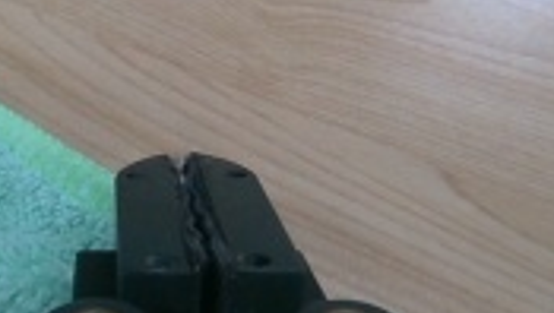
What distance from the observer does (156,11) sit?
6.72 inches

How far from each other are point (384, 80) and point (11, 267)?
3.95 inches

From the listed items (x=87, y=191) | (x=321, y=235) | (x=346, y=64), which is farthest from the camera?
(x=346, y=64)

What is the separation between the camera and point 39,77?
0.504 ft

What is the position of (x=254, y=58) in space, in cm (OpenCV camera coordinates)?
(-0.6, -2.3, 16.8)

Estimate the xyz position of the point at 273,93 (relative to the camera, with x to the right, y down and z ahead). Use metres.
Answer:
(-0.001, -0.015, 0.163)

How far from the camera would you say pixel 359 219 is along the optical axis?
0.150 meters

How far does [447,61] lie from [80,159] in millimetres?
93

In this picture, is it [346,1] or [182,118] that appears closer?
[182,118]

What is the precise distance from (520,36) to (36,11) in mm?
120

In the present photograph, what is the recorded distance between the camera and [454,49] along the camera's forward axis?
0.591 ft

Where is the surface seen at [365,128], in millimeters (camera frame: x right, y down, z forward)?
(19, -6, 163)

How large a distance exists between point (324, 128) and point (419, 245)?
3.2cm

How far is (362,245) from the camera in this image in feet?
0.482

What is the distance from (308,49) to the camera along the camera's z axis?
172 mm

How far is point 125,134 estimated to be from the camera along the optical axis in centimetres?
15.0

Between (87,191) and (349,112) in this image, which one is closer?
(87,191)

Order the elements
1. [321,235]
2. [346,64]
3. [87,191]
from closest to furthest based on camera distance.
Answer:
[87,191], [321,235], [346,64]

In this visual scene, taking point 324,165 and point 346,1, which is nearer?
point 324,165

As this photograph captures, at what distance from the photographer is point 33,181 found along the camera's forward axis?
125 millimetres

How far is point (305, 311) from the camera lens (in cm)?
7.7

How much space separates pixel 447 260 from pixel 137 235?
83 mm
